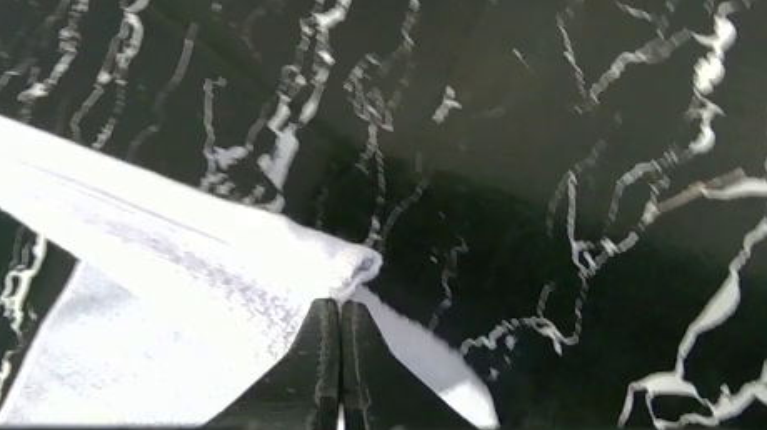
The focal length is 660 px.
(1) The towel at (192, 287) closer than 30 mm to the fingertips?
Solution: nope
